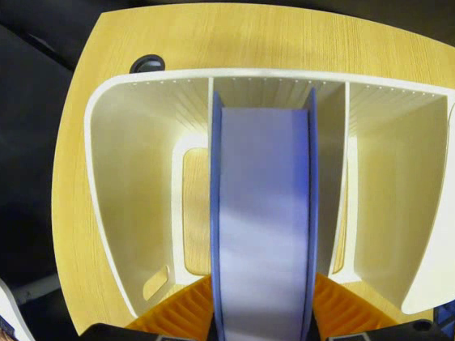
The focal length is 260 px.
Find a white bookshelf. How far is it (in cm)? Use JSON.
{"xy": [137, 194], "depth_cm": 21.2}
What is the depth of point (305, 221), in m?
0.10
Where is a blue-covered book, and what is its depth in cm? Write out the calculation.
Position in the image: (264, 235)
Endpoints: (210, 247), (316, 247)
Size in pixels = 316 - 210 = 106 px
Actual size ≈ 4.4 cm
Distance = focal length × actual size / size in pixels = 260 × 4.4 / 106 = 10.8 cm
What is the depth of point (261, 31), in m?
0.35
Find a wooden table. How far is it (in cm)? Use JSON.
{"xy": [234, 32], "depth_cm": 34.5}
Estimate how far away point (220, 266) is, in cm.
10.0
